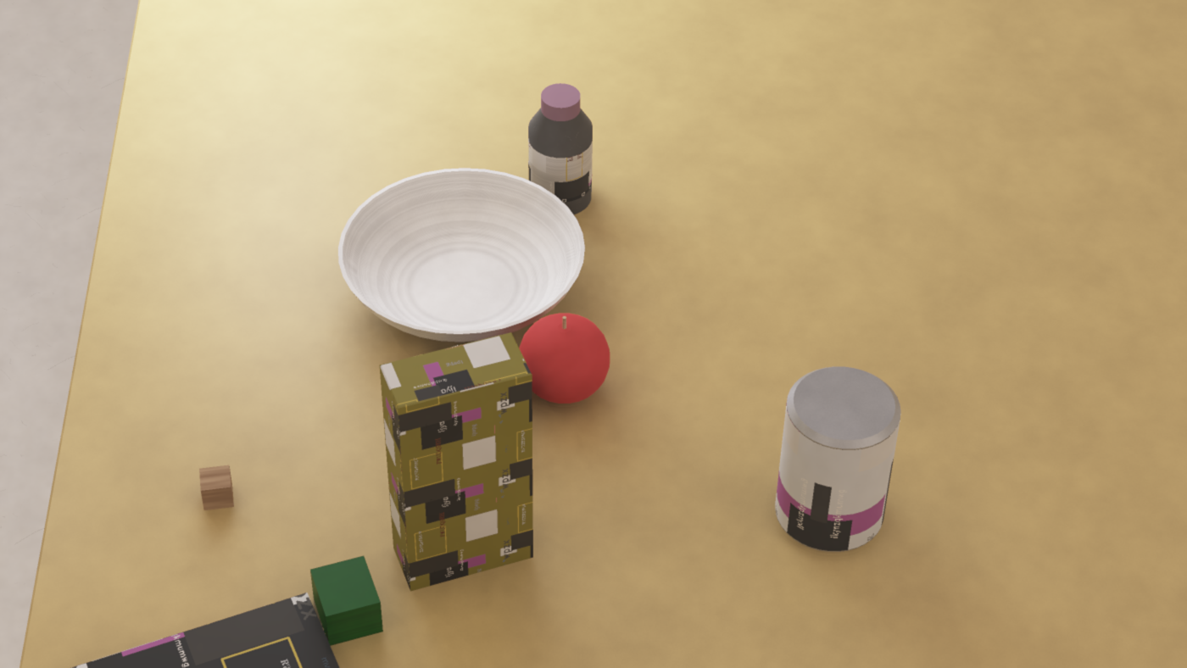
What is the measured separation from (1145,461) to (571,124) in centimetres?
49.1

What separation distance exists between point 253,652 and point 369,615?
0.08 m

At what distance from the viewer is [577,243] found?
1620 mm

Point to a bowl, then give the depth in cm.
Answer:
(461, 253), 166.3 cm

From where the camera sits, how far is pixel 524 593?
143.3 centimetres

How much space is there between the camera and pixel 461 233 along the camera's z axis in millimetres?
1674

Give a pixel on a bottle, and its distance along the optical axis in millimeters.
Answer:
(561, 147), 1652 millimeters

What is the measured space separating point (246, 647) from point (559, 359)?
11.72 inches

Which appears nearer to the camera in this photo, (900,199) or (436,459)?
(436,459)

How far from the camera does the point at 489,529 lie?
1.42 m

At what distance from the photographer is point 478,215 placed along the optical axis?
5.502 feet

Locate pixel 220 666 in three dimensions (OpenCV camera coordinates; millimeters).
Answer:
(-235, 210, 1374)

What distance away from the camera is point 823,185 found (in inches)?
68.22

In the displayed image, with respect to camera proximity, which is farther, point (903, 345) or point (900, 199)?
point (900, 199)

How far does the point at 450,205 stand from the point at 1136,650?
0.61 metres

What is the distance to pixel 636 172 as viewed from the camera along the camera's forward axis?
174.0cm

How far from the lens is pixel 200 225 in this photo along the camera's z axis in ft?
5.54

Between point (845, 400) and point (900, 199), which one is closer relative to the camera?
point (845, 400)

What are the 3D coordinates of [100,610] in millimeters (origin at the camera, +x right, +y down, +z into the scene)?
(-321, 180, 1418)
